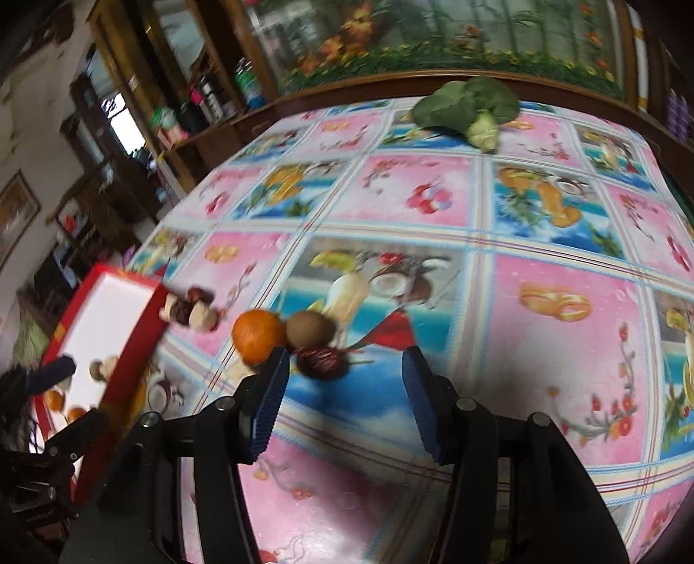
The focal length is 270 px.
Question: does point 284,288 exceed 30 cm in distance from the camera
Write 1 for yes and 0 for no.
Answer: 0

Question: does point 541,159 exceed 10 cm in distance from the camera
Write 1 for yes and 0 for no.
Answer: 1

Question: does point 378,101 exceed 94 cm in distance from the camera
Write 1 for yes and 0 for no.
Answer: 0

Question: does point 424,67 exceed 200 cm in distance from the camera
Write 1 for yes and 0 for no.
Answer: 0

